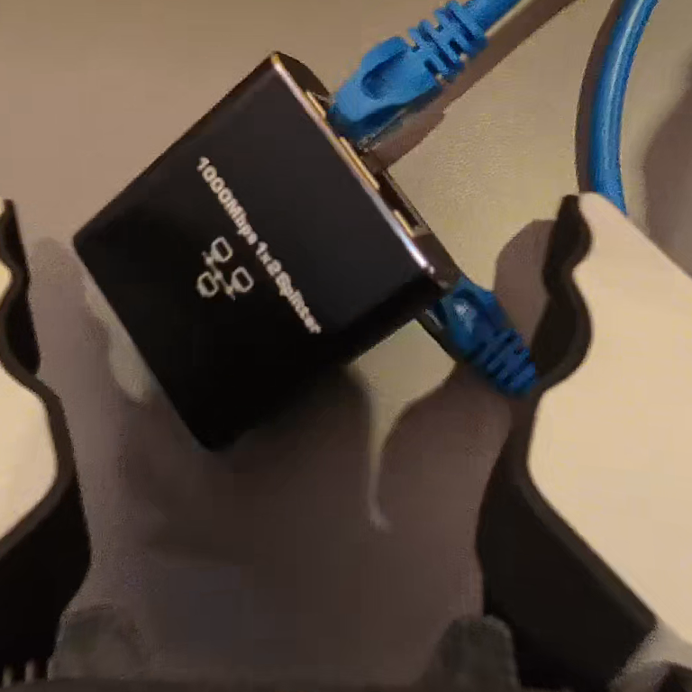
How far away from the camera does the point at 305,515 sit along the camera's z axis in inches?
6.27

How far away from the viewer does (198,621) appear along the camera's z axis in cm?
16.1

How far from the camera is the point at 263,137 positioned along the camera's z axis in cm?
11.7

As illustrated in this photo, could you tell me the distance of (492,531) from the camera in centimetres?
8.1

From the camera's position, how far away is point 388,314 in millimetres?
119
